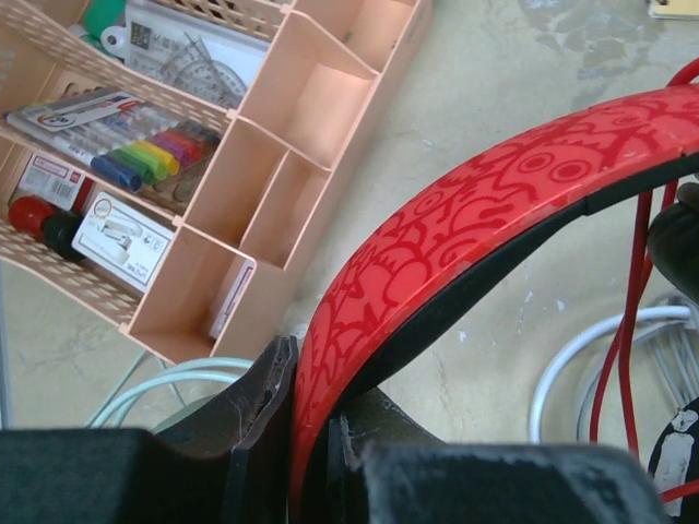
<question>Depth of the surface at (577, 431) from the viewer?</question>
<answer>318 millimetres</answer>
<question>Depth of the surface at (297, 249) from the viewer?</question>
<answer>339 millimetres</answer>
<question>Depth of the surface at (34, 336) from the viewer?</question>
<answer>428 millimetres</answer>
